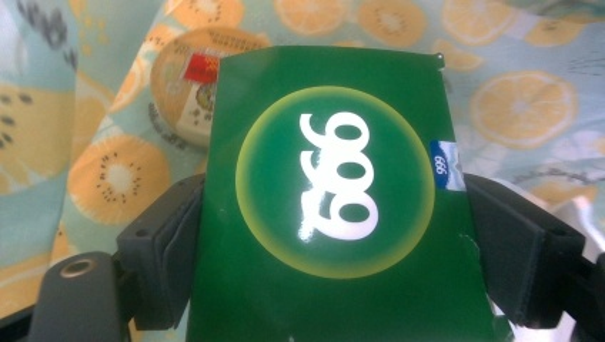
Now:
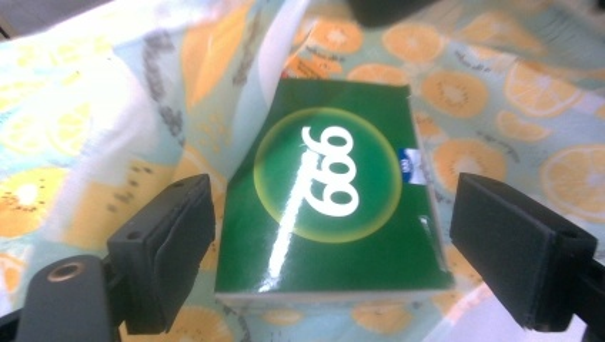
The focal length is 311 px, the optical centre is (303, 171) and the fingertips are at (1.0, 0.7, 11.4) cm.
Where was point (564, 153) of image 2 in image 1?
[494, 81]
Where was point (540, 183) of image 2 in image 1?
[469, 113]
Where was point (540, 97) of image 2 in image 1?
[475, 24]
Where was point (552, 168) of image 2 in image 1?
[482, 98]
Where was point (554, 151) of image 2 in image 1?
[485, 80]
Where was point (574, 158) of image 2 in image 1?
[502, 87]
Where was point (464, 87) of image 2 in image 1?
[402, 14]
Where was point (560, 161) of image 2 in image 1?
[489, 90]
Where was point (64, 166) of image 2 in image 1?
out of view
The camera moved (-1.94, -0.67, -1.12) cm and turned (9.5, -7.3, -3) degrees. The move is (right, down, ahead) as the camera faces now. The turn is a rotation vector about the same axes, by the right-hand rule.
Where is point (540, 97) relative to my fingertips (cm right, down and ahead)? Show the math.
Same point in image 1: (475, 24)
Lens distortion: small
With the camera's turn undone = (475, 24) rotated by (-9.5, 7.3, 3) degrees = (524, 84)
Shift in x = 524 - 540 = -16 px
Pixels from centre = 524 - 303 = 221 px
Depth = (focal length * move right - pixels from centre * move ahead) / shift = (311 * (-1.94) - 221 * (-1.12)) / (-16) = (-603.34 - (-247.52)) / (-16) = -355.82 / (-16) = 22.2 cm
Right of the camera ~ 17.1 cm
Down from the camera ~ -5.3 cm
Offset = (right, down, depth) - fingertips = (17.1, -5.3, 22.2) - (1.0, 0.7, 11.4) = (16.1, -6.0, 10.8) cm
Would the fingertips close on that exact spot? no
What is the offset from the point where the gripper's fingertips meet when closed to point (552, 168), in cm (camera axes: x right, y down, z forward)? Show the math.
Same point in image 1: (482, 98)
Lens distortion: small, but the parallax is too slight for a reliable depth
Depth ~ 20.2 cm
Right of the camera ~ 16.4 cm
Down from the camera ~ -0.2 cm
Offset = (right, down, depth) - fingertips = (16.4, -0.2, 20.2) - (1.0, 0.7, 11.4) = (15.4, -0.9, 8.8) cm
Would the fingertips close on that exact spot? no
